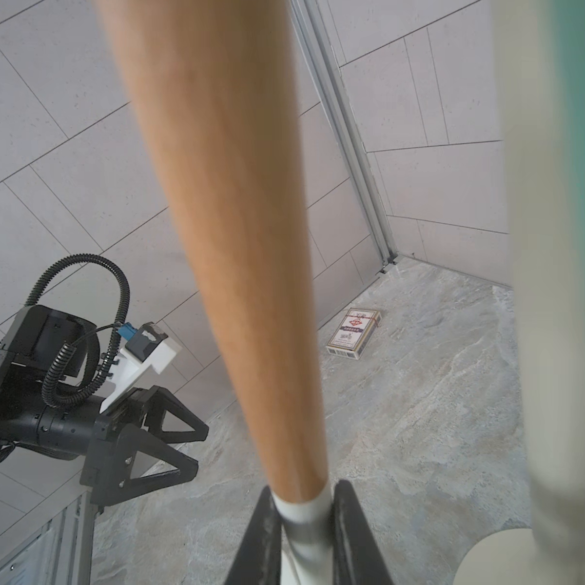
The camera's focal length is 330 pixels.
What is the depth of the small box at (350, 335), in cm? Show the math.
Actual span ≈ 9.7 cm
Edge pixels: (340, 355), (366, 309)
Span in pixels = √((366 − 340)² + (355 − 309)²) = 53 px
Depth = focal length × actual span / span in pixels = 330 × 9.7 / 53 = 60.4 cm
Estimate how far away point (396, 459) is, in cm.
38.7
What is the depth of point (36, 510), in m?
0.576
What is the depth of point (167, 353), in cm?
32.9
